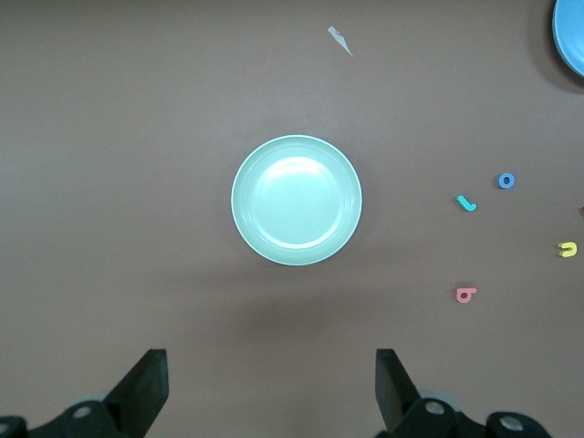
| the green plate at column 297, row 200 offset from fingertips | 1.3 centimetres to the right, then 6.3 centimetres up, then 39.7 centimetres forward. |
